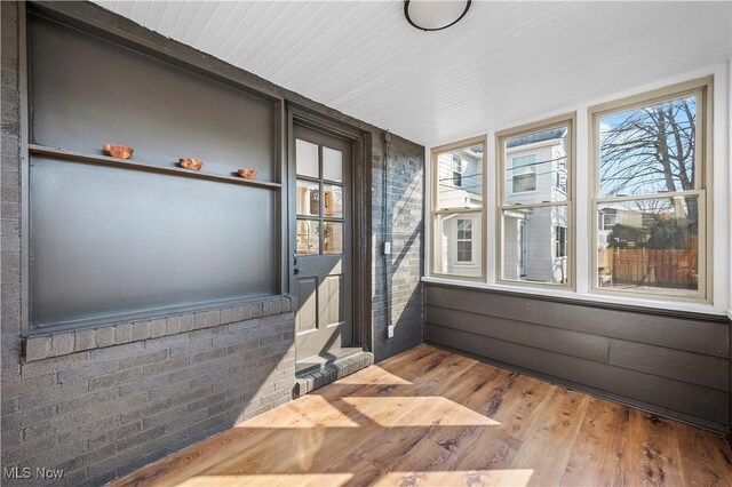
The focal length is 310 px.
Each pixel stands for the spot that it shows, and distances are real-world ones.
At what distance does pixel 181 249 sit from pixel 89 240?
0.45 m

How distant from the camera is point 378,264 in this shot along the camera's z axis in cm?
338

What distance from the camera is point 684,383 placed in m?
2.27

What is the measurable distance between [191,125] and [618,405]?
12.6 ft

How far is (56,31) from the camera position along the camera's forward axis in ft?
5.36

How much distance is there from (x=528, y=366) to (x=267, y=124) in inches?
128

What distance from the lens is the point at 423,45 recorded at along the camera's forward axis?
6.42 feet

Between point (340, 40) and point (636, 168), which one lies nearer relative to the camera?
point (340, 40)

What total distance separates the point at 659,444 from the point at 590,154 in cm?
219

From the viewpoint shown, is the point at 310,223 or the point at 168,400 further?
the point at 310,223

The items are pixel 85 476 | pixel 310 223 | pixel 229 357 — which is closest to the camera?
pixel 85 476

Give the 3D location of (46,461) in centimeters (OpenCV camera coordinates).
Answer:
(-155, 106, 152)

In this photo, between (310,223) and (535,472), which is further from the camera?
(310,223)

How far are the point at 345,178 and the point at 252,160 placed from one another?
110 centimetres

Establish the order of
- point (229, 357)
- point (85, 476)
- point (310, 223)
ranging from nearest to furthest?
point (85, 476) → point (229, 357) → point (310, 223)

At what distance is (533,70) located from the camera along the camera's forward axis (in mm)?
2232

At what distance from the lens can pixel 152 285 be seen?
6.35 feet

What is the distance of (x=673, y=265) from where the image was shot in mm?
2381

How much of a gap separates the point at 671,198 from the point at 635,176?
0.29 m

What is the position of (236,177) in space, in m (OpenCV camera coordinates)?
(-0.93, -0.47, 2.25)

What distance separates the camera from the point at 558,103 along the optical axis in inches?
109

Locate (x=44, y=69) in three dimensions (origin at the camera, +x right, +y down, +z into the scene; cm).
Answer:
(-164, -89, 159)

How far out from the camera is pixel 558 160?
2.96 m
